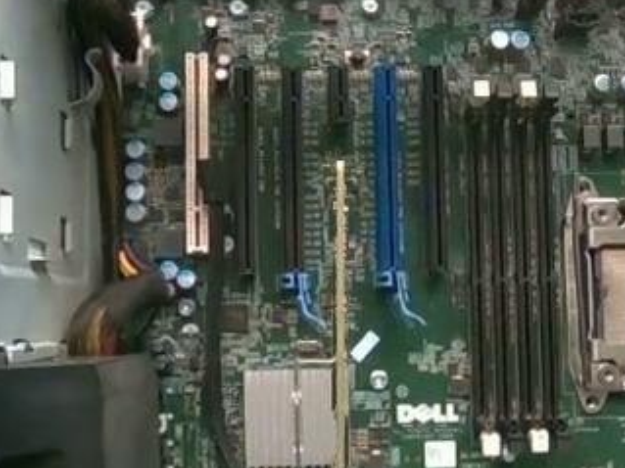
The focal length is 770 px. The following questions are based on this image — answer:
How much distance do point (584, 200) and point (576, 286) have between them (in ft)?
0.128

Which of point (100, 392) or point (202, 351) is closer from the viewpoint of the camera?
point (100, 392)

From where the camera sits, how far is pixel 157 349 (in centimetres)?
32.0

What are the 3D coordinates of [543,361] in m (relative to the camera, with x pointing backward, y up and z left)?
(-0.333, -0.055, -0.100)

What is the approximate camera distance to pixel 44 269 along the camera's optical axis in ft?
0.823

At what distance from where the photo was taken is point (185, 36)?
346 millimetres

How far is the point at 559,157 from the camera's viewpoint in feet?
1.135

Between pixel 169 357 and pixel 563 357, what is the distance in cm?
17.0

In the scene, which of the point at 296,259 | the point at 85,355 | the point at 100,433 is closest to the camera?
the point at 100,433

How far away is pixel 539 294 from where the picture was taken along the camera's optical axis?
33.7cm

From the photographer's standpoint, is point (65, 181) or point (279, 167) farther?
point (279, 167)

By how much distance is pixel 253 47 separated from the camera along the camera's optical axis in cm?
34.6

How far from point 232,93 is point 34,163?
11.5 centimetres

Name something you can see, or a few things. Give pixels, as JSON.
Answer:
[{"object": "ram", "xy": [341, 322]}]

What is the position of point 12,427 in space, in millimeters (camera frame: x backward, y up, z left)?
(-189, -49, 75)

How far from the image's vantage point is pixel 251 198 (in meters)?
0.333

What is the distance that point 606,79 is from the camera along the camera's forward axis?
343mm

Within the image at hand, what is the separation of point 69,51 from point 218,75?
0.066m
